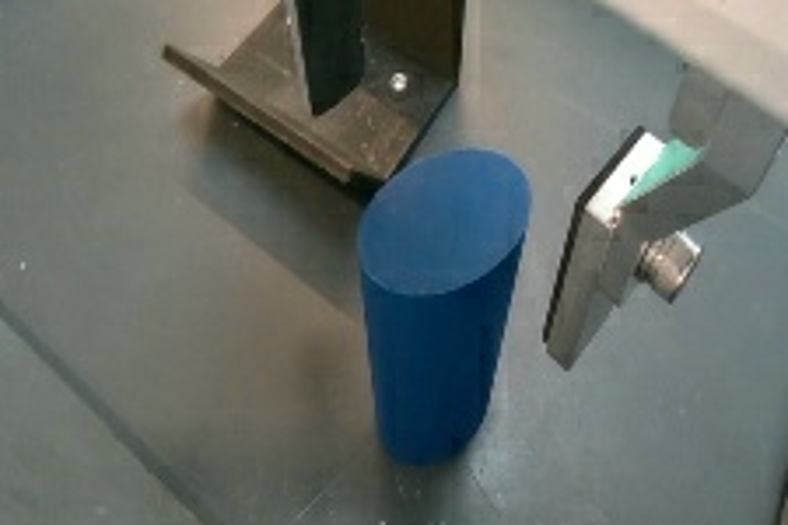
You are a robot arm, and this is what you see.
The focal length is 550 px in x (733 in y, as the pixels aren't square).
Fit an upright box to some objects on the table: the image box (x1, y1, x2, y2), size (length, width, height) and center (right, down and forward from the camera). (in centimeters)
blue oval cylinder: [357, 147, 529, 466], [4.6, 3.9, 10.0], [1.6, 2.3, 19.5] cm

